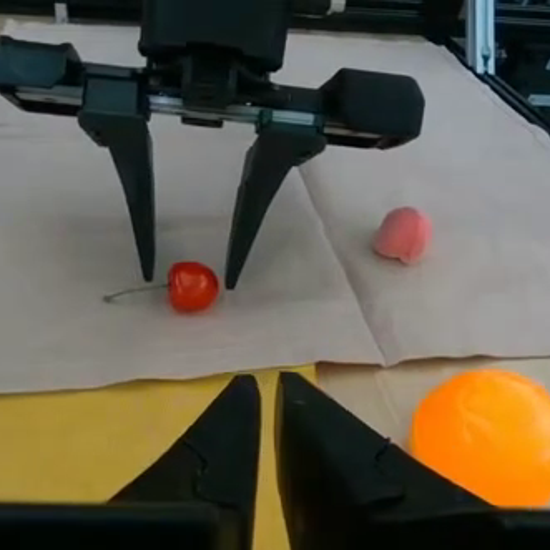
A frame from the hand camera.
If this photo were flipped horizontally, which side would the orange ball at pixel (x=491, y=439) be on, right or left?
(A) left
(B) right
A
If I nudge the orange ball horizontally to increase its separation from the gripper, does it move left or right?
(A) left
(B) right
B
